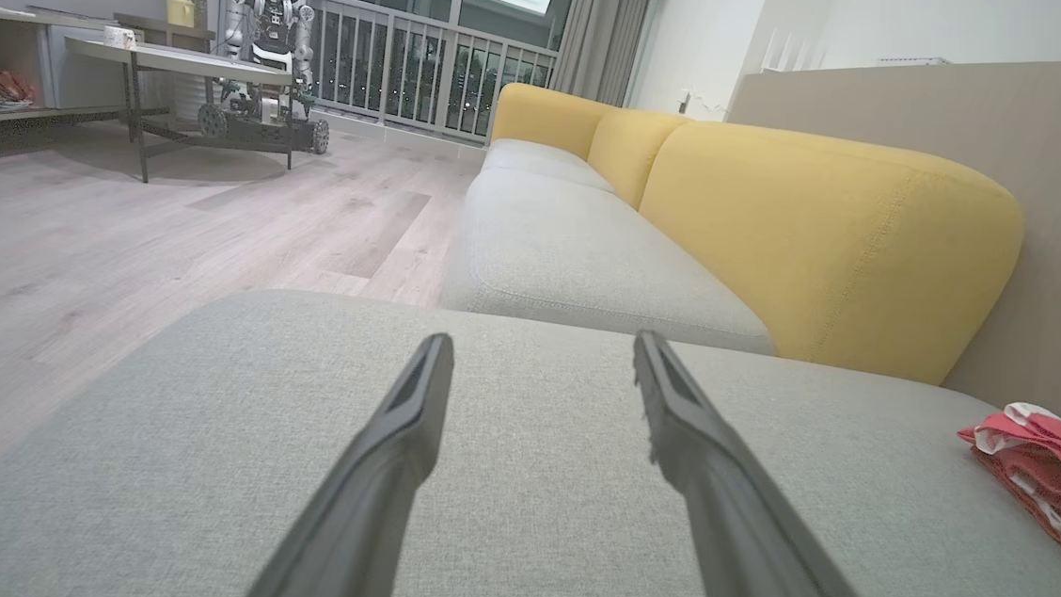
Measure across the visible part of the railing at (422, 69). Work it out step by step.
Real size ≈ 76.5 cm
Endpoints: (409, 125), (434, 21)
Apparent size = √((434 - 409)² + (125 - 21)²) = 107 px
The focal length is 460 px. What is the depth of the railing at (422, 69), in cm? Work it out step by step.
Distance = focal length × real size / apparent size = 460 × 76.5 / 107 = 328.9 cm
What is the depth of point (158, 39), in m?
2.09
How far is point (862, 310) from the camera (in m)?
0.72
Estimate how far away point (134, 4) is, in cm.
218.8
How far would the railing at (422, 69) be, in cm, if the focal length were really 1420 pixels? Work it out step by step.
Distance = focal length × real size / apparent size = 1420 × 76.5 / 107 = 1015.2 cm
